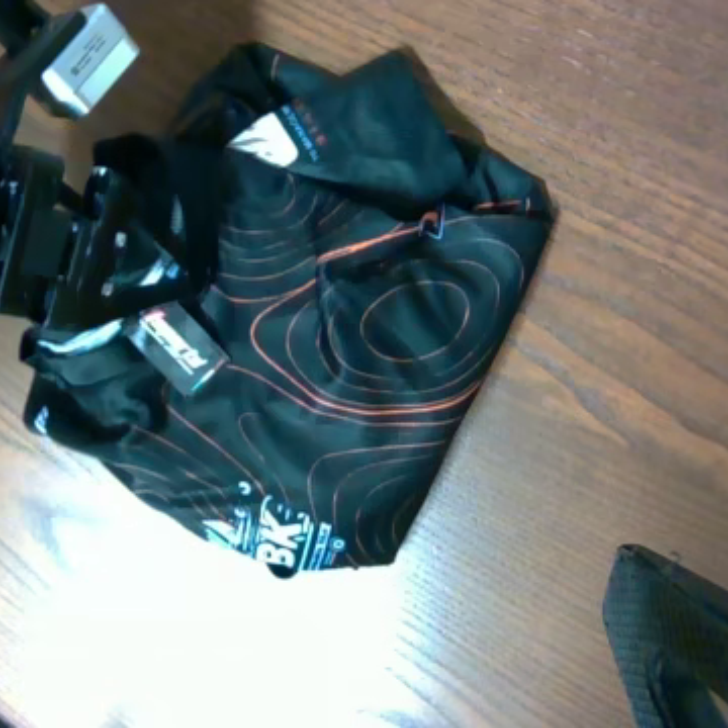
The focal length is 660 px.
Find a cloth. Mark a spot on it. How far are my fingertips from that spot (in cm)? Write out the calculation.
Where the fingertips would meet: at (275, 601), depth ≈ 9.5 cm
Cloth: at (379, 245), depth ≈ 31.7 cm
Forward = object depth - fingertip depth = 31.7 - 9.5 = 22.2 cm
Right of the fingertips ≈ 4.9 cm
Down from the fingertips ≈ -9.0 cm
Total distance = √(forward² + right² + down²) = √(22.2² + 4.9² + (-9.0)²) = 24.5 cm
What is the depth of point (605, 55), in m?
0.286
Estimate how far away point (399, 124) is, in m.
0.306
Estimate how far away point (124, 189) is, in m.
0.257
